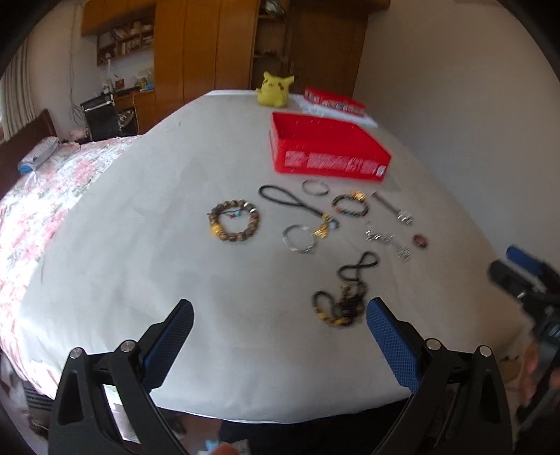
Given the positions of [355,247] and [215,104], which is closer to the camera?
[355,247]

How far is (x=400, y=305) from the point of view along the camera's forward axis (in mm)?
227

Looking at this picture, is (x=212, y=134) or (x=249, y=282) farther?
(x=212, y=134)

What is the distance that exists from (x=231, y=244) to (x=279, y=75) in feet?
9.29

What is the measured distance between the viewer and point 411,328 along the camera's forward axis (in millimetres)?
76

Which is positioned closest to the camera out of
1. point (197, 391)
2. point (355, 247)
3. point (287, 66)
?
point (197, 391)

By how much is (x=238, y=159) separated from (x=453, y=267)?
467 mm

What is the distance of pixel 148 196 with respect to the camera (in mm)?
313

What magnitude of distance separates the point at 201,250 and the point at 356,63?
312.0 cm

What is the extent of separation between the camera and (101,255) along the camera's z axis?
8.76 inches

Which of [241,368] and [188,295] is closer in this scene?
[241,368]

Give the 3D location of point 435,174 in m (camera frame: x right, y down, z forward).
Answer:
(1.038, -0.424, 1.105)

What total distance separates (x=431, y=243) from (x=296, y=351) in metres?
0.30

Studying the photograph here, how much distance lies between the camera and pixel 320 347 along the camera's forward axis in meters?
0.19

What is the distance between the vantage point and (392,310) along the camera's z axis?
0.22 meters

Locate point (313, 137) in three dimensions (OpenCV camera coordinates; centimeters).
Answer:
(9.4, -28.8, 55.9)

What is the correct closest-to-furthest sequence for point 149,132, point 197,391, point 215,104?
point 197,391 → point 149,132 → point 215,104

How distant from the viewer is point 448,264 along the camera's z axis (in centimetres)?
28.5

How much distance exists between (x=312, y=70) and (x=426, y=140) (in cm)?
188.4

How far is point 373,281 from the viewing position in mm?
249

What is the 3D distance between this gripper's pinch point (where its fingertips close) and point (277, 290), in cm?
10.1

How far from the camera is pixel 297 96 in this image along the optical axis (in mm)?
961

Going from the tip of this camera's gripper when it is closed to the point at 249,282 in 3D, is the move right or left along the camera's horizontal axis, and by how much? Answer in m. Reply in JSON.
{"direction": "left", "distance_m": 0.033}

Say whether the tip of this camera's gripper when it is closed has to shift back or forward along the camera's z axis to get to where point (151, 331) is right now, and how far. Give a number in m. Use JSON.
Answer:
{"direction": "back", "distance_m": 0.057}

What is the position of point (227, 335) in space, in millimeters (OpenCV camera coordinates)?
(-50, 94, 188)

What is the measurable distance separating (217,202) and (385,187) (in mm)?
347

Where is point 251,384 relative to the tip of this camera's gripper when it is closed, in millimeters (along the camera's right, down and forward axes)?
(-25, 97, 29)
